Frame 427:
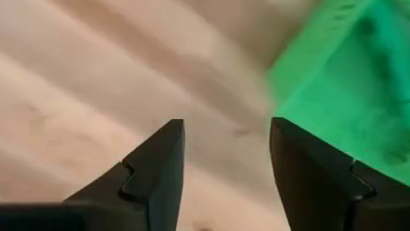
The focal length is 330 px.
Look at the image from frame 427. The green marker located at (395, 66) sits 0.170m from the gripper's fingertips.
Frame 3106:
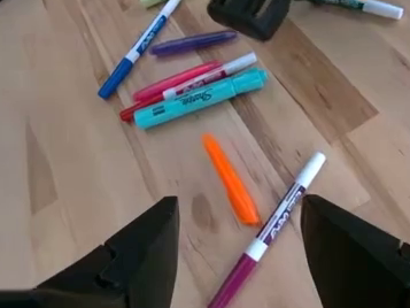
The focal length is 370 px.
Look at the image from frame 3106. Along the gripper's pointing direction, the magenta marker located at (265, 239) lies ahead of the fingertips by 0.124m.
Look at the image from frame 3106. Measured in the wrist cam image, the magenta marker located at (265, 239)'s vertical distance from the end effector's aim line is 0.097m down.
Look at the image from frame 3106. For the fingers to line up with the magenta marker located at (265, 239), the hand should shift 0.030m to the right.
